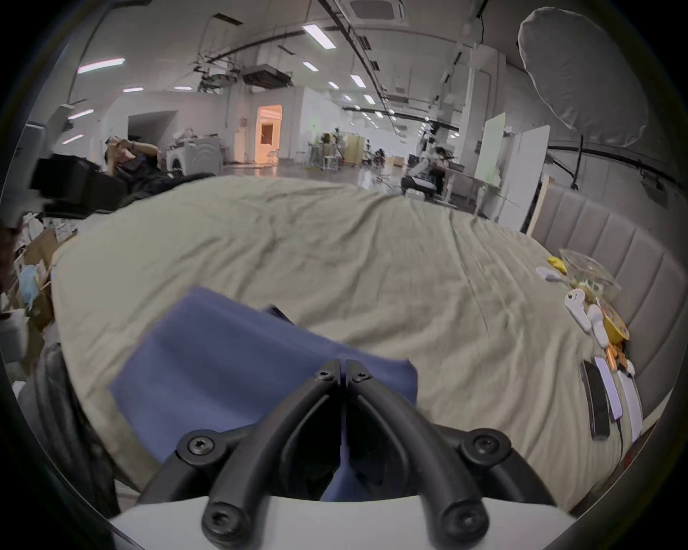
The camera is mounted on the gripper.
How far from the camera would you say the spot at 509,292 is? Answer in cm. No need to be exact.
roughly 33 centimetres
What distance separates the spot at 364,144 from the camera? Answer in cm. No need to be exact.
roughly 568 centimetres
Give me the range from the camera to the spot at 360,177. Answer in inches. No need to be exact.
roughly 188 inches
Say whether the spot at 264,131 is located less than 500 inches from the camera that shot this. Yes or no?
yes
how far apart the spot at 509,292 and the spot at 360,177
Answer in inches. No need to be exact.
roughly 201 inches
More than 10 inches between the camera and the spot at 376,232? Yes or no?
yes
